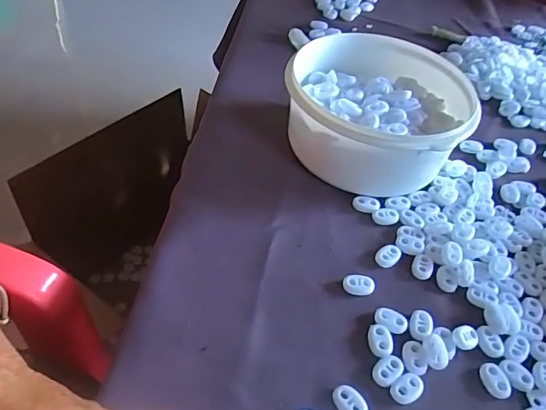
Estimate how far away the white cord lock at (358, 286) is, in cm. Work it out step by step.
Opposite edges: (342, 284), (375, 284)
True size ≈ 2.4 cm
Size in the image = 375 − 342 = 33 px
Focal length ≈ 480 px
Distance from the camera = focal length × true size / size in the image = 480 × 2.4 / 33 = 34.9 cm
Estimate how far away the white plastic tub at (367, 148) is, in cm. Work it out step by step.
Opposite edges: (289, 115), (482, 115)
True size ≈ 17.4 cm
Size in the image = 482 − 289 = 193 px
Distance from the camera = focal length × true size / size in the image = 480 × 17.4 / 193 = 43.3 cm
